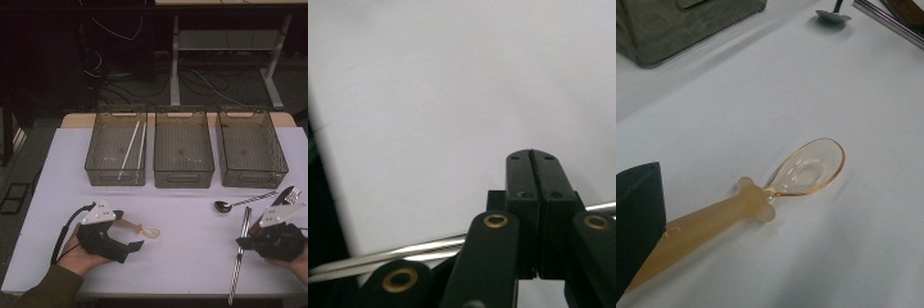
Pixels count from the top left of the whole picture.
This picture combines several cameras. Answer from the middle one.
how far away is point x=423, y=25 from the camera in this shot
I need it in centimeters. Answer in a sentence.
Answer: Point x=423, y=25 appears at a camera distance of 20.7 cm.
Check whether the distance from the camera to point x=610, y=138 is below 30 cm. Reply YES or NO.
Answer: YES
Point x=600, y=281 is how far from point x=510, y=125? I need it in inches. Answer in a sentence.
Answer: The straight-line distance between point x=510, y=125 and point x=600, y=281 is 4.4 in.
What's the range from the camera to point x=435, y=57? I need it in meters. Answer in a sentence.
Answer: The estimated depth of point x=435, y=57 from the camera is 0.190 m.
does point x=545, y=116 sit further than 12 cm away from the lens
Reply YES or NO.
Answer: YES
